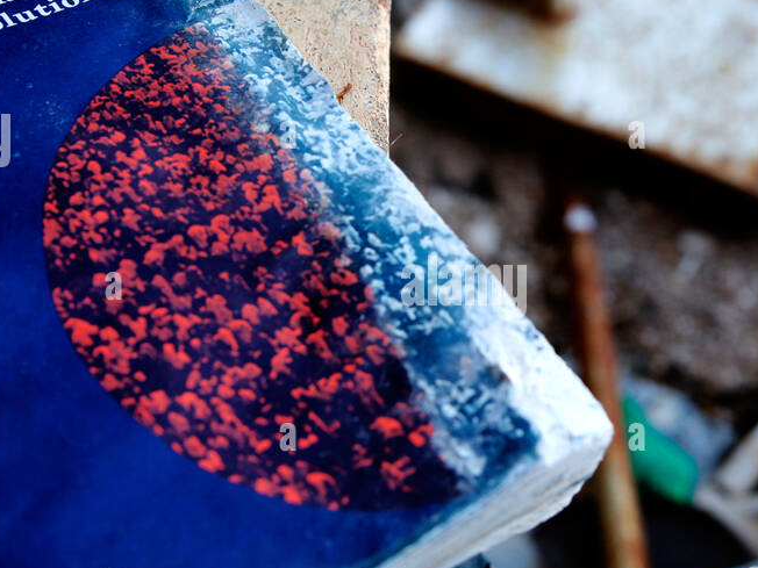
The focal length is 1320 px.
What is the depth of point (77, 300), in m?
0.426
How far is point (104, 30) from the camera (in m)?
0.461
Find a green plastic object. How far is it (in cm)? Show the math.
Position in the image: (658, 455)
Edges: (621, 397), (688, 501)
Apparent size = √((688 − 621)² + (501 − 397)²) = 124 px
Physical size ≈ 9.2 cm
Depth = focal length × physical size / apparent size = 1320 × 9.2 / 124 = 97.9 cm
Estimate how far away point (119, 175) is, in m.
0.442
